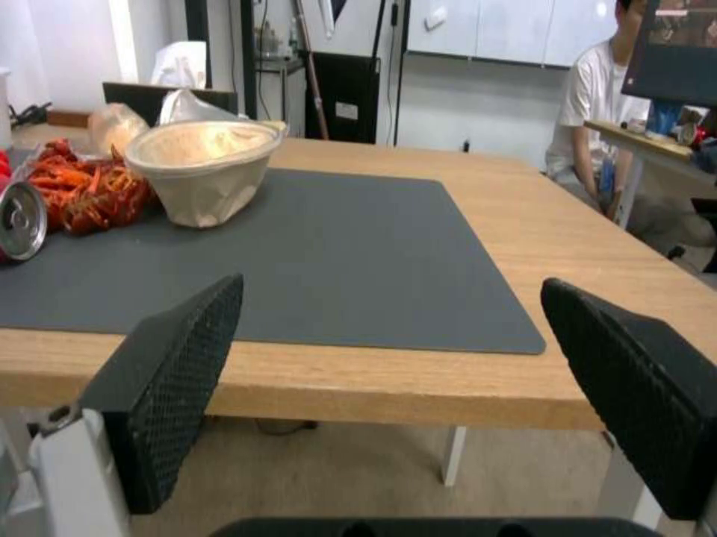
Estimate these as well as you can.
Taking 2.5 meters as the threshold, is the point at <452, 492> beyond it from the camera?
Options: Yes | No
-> No
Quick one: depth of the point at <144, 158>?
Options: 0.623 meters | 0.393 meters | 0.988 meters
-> 0.393 meters
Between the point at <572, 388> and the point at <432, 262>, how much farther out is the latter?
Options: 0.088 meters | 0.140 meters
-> 0.140 meters
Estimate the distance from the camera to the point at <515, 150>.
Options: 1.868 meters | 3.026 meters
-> 3.026 meters
